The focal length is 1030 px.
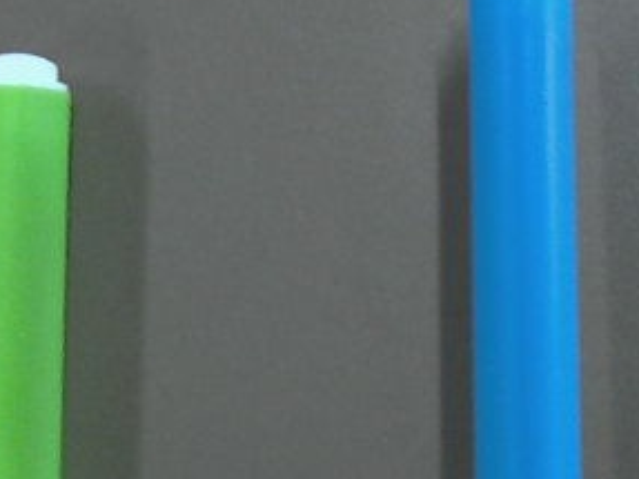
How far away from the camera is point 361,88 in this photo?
0.180 m

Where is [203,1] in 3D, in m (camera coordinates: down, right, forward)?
(-0.043, -0.021, 0.185)

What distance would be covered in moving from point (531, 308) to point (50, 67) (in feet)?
0.302

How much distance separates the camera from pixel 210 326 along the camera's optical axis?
0.603ft

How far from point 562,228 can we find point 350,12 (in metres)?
0.057

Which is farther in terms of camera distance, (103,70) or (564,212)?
(103,70)

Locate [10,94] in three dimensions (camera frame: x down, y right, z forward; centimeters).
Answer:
(-2.4, -5.1, 17.5)

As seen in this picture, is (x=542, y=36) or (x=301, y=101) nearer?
(x=542, y=36)

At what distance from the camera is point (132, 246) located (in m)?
0.186

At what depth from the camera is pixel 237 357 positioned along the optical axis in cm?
18.3

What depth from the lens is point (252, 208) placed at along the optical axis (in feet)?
0.600

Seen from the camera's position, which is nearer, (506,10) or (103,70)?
(506,10)

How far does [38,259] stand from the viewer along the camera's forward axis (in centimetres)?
17.8

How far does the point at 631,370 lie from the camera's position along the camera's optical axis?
6.79 inches

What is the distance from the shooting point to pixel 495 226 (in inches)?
6.06

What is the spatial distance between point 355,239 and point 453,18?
0.042m

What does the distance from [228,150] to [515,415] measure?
69mm

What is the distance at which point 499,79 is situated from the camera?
0.501ft

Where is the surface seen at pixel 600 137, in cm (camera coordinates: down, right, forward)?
(-1.8, 4.8, 17.3)

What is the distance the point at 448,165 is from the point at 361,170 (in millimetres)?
15
